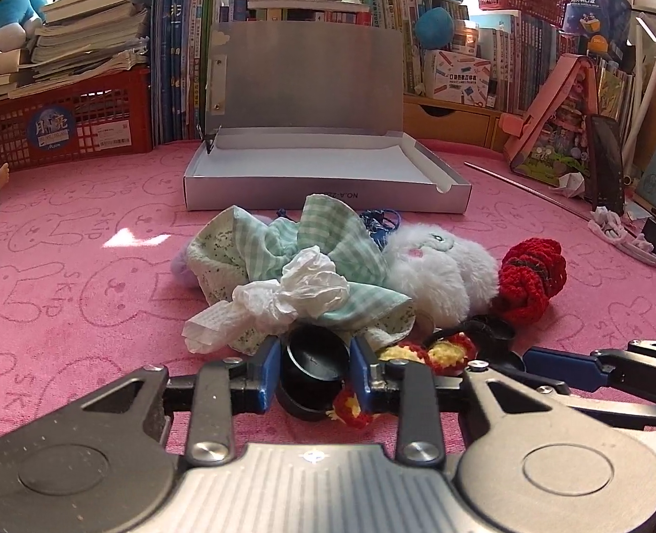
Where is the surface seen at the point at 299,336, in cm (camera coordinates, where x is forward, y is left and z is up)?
(16.2, 1.3, -3.2)

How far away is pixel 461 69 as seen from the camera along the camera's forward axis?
559 mm

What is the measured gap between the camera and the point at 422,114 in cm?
59.2

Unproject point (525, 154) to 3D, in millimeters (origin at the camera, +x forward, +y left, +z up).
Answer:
(533, -344, 192)

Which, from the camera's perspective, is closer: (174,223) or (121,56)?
(174,223)

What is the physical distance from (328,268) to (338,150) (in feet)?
1.310

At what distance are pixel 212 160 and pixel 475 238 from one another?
344mm

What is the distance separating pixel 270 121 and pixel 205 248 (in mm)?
390

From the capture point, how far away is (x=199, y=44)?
0.467 metres

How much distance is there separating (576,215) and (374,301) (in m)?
0.436

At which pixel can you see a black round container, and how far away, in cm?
[312,377], 14.5 cm

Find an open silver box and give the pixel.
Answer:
(326, 189)

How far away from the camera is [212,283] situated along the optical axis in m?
0.198

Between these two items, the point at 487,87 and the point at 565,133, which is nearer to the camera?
the point at 565,133

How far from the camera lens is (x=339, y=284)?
0.178 m

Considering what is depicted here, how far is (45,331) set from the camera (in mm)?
183

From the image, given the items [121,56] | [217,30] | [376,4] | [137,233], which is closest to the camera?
[137,233]

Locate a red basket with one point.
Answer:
(62, 123)

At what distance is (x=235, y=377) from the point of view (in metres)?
0.101

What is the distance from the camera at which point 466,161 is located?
0.561 m
